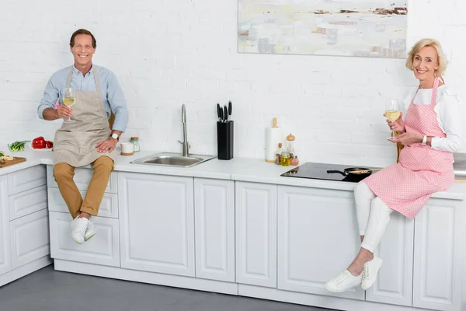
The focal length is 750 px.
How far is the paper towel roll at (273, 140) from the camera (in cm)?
481.2
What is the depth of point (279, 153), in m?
4.770
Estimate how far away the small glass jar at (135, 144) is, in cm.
519.5
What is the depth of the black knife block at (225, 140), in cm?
489.1
